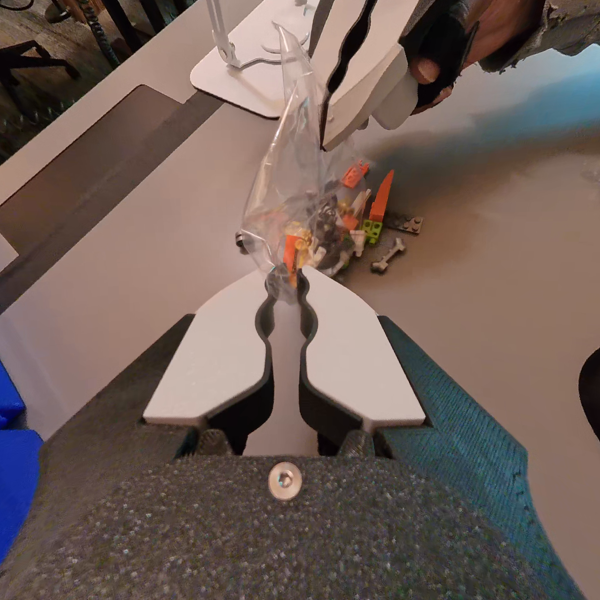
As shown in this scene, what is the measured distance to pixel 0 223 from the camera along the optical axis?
311mm

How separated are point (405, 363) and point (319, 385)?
26 millimetres

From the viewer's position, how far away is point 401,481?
2.03 inches

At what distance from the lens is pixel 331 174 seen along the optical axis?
6.42 inches

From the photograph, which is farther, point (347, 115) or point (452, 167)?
point (452, 167)

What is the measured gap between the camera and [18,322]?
0.871 ft

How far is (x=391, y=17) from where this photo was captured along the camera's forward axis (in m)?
0.137

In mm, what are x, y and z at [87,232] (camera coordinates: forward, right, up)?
(291, -230, 74)

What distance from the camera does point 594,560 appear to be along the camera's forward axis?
0.551 ft

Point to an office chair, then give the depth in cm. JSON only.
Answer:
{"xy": [11, 54], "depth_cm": 140.5}

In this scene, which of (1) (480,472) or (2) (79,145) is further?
(2) (79,145)

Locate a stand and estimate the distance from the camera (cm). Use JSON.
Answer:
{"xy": [245, 75], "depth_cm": 32.9}

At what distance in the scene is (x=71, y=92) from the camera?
154.1 centimetres

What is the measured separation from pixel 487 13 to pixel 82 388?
0.399 metres

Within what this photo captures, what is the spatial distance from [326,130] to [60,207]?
0.329m

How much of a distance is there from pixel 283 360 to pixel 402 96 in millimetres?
196

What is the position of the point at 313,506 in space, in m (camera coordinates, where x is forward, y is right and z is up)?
(0.048, 0.002, -0.034)

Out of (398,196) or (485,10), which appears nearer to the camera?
(485,10)

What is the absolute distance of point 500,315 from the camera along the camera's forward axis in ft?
0.702
